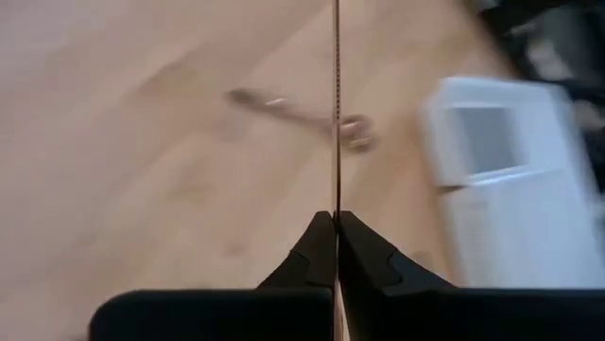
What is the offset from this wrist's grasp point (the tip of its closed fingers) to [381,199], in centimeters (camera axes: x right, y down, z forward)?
(7.1, 0.8, 21.4)

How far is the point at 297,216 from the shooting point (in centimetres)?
26.9

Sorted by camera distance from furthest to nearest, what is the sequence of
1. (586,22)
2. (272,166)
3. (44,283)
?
1. (586,22)
2. (272,166)
3. (44,283)

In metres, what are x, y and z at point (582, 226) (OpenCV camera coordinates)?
(0.423, 0.081, 0.461)

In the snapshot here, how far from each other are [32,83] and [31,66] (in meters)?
0.012

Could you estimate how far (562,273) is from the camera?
427 mm

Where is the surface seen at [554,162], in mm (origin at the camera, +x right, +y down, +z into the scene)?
(371, -17, 450)

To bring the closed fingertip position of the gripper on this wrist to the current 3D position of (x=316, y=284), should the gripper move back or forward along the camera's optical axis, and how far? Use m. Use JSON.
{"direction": "back", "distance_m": 0.051}

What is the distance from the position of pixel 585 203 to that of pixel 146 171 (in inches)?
23.69

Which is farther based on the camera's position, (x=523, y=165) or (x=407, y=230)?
(x=523, y=165)

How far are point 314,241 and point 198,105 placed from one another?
7.91 inches

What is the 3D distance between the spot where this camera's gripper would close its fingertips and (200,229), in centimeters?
14.9

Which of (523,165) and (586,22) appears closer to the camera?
(523,165)

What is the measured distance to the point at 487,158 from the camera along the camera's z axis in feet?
1.427

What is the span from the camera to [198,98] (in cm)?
24.5

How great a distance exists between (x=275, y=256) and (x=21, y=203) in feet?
0.555

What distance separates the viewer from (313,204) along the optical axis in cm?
28.0

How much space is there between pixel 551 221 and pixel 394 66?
0.319m

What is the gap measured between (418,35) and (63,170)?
0.424 meters

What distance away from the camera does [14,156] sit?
182 mm

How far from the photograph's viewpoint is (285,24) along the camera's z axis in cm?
30.5

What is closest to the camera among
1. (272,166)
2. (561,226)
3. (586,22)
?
(272,166)

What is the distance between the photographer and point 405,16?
0.408m

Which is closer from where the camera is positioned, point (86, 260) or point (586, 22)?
point (86, 260)

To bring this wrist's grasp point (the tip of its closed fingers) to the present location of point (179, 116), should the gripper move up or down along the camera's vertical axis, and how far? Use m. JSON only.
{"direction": "up", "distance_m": 0.063}

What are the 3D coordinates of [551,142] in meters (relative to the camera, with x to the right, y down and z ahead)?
(0.386, -0.048, 0.473)

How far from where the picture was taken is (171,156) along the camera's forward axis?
227 mm
